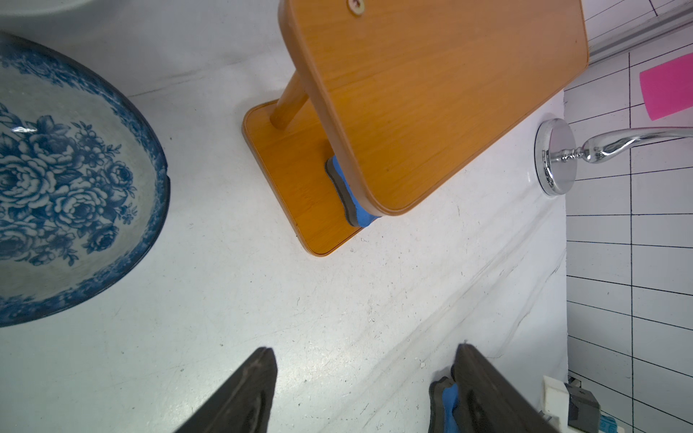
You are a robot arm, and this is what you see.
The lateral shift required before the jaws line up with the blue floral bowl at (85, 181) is 17 cm left.
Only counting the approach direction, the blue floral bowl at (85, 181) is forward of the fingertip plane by 8 cm.
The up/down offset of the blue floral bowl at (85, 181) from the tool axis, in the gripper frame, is 4 cm up.
